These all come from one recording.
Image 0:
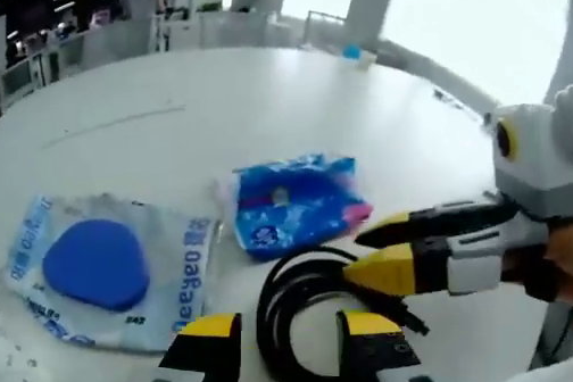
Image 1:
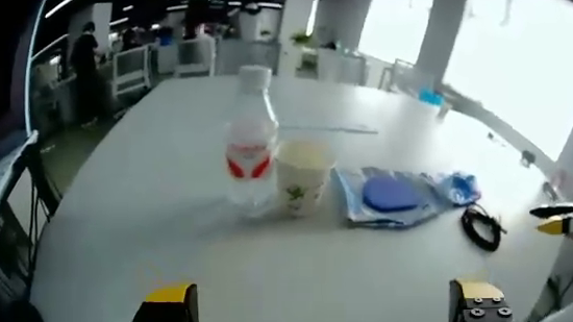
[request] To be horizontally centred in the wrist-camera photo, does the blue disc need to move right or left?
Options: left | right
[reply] left
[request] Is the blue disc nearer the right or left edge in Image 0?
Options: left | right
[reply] left
